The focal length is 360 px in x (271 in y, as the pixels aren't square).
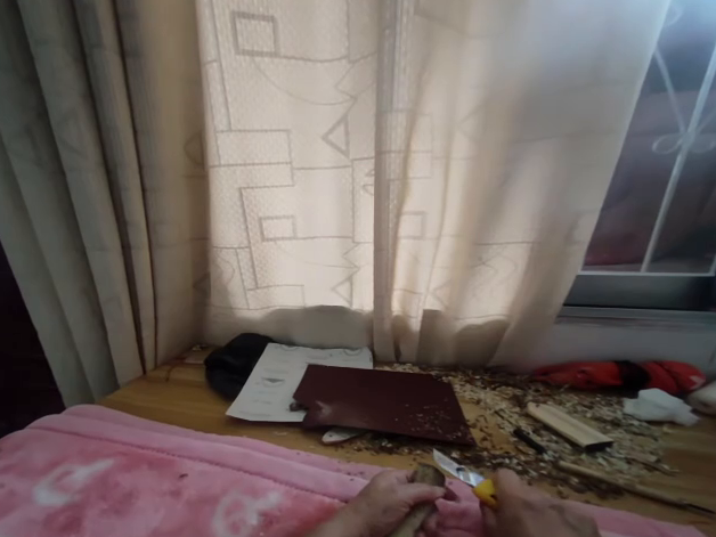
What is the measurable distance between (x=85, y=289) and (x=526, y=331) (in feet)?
2.639

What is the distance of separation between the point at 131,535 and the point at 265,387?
12.83 inches

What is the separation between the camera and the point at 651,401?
1.884 feet

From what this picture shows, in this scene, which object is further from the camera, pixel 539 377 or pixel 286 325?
pixel 286 325

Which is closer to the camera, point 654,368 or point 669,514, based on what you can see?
point 669,514

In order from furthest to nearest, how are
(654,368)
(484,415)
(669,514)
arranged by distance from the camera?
(654,368) > (484,415) > (669,514)

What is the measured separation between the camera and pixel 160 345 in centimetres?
68.1

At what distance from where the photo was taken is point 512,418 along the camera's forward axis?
0.549 metres

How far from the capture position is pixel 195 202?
27.35 inches

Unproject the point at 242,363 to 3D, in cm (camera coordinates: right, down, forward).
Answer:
(-22.7, 24.5, 65.3)

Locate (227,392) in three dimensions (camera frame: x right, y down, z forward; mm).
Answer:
(-225, 284, 564)

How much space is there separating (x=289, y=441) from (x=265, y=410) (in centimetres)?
8.5

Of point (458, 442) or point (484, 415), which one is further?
point (484, 415)

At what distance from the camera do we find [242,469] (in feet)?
1.225

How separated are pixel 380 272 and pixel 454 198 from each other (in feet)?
0.661

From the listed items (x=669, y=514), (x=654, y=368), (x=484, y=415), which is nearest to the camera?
(x=669, y=514)

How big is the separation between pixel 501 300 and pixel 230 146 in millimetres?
567

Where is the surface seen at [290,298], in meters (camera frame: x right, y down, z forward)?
(-0.145, 0.085, 0.741)

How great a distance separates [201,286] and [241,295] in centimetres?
12.6

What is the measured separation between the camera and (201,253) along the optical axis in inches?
28.91

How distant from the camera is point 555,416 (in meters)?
0.535

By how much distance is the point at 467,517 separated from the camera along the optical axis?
0.336 m

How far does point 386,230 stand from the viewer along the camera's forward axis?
1.977 ft
